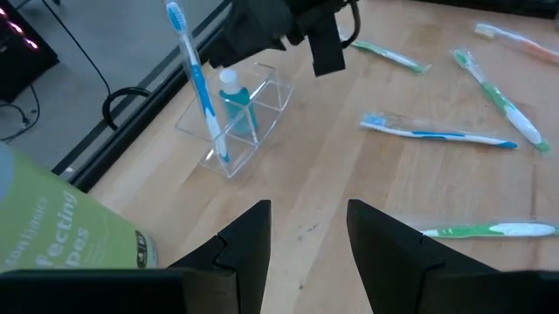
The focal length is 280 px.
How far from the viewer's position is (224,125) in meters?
0.405

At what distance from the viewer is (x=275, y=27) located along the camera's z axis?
218 mm

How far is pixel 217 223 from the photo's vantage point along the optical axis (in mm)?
325

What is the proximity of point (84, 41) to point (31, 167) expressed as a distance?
8.119 ft

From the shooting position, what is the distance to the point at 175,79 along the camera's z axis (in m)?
0.443

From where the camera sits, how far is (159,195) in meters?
0.354

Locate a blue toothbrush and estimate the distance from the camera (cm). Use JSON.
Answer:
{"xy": [196, 87], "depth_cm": 28.5}

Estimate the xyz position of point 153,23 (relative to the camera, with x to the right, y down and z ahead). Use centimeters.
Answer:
(-96.8, -102.4, 211.2)

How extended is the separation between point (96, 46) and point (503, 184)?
2489 millimetres

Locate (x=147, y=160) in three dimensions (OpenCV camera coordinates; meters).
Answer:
(-0.184, 0.000, 0.385)

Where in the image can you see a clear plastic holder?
[253,122]

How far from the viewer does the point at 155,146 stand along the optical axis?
397mm

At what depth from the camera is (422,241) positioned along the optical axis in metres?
0.071

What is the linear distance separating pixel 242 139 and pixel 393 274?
329 millimetres

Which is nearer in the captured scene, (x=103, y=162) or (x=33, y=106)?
(x=103, y=162)

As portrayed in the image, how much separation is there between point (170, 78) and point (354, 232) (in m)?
0.430

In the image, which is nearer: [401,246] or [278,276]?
[401,246]

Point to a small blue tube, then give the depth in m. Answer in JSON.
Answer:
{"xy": [234, 103], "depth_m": 0.319}

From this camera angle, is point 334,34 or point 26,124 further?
point 26,124

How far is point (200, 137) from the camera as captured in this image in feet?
1.301
